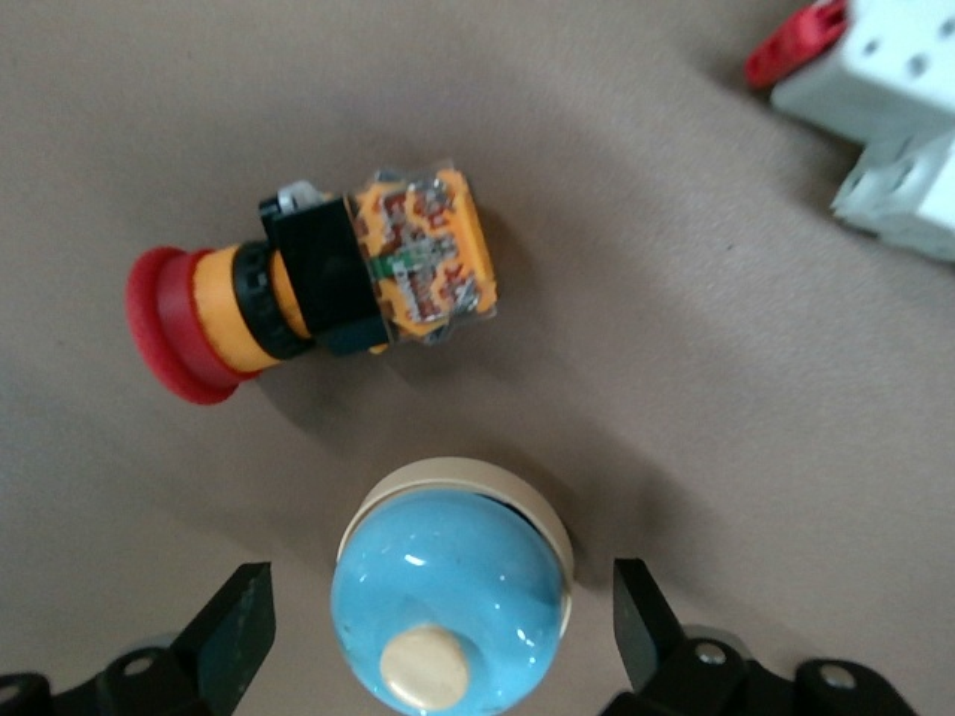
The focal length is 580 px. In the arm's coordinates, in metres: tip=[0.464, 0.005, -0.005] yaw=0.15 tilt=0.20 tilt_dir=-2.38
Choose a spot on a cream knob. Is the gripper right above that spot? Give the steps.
Cream knob: pixel (426, 667)
Spot straight below the gripper: (442, 570)
Gap right in the picture ≈ 0.004 m
Gap up in the picture ≈ 0.001 m
Picture right, in the arm's axes = (cos(yaw), sin(yaw)) = (cos(0.15), sin(0.15)) = (0.989, 0.149)
Picture up, in the arm's axes = (-sin(yaw), cos(yaw)) = (-0.149, 0.989)
Move = gap right * picture right + gap up * picture up = 0.004 * (0.989, 0.149) + 0.001 * (-0.149, 0.989) = (0.004, 0.002) m
New position = tip + move = (0.464, 0.005) + (0.004, 0.002) = (0.468, 0.007) m
Length of the move = sqrt(0.004^2 + 0.002^2) = 0.004 m
Lined up (within 0.02 m)? 0.004 < 0.02, so yes
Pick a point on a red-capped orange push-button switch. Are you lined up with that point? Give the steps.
Red-capped orange push-button switch: pixel (299, 300)
Spot straight below the gripper: (442, 570)
Gap right in the picture ≈ -0.022 m
Gap up in the picture ≈ 0.080 m
Picture right, in the arm's axes = (cos(yaw), sin(yaw)) = (cos(0.15), sin(0.15)) = (0.989, 0.149)
Picture up, in the arm's axes = (-sin(yaw), cos(yaw)) = (-0.149, 0.989)
Move = gap right * picture right + gap up * picture up = -0.022 * (0.989, 0.149) + 0.080 * (-0.149, 0.989) = (-0.034, 0.076) m
New position = tip + move = (0.464, 0.005) + (-0.034, 0.076) = (0.430, 0.081) m
Length of the move = sqrt((-0.034)^2 + 0.076^2) = 0.083 m
Lined up (within 0.02 m)? 0.083 >= 0.02, so no
